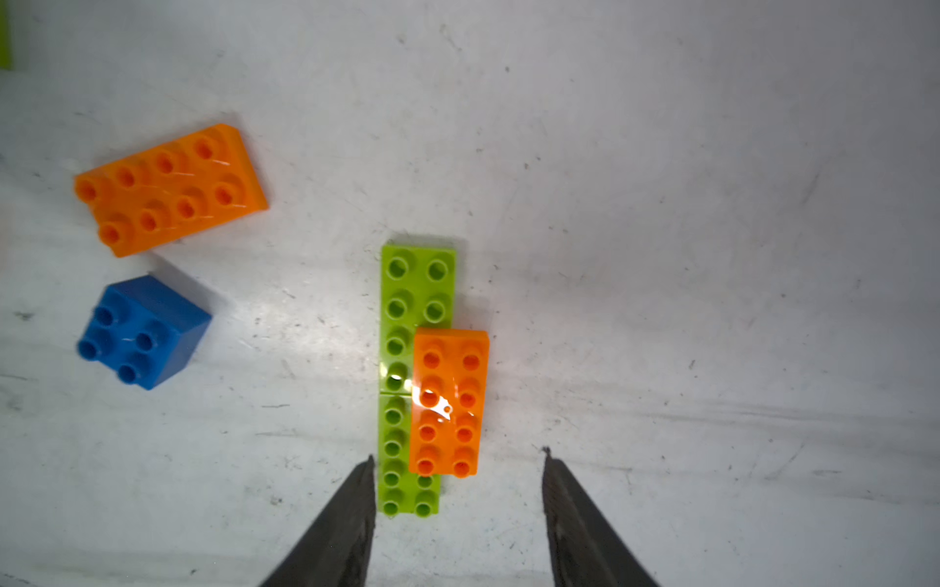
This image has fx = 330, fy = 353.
In the photo, does the orange brick at 174,190 appear to the left of the hand?
(1) Yes (2) No
(1)
My fingers need to get to the blue brick at 145,328. Left or right, up or down, forward or back, by how much each?
(1) left by 0.124 m, up by 0.020 m and forward by 0.044 m (2) right by 0.124 m, up by 0.020 m and forward by 0.044 m
(1)
How much further along its pointing direction must the tool tip go to reach the level of the orange brick at 174,190?
(1) 0.066 m (2) 0.103 m
(1)
Vertical offset of the orange brick at 174,190 w.r.t. gripper axis, end-effector frame.
(1) up by 0.064 m (2) down by 0.064 m
(1)
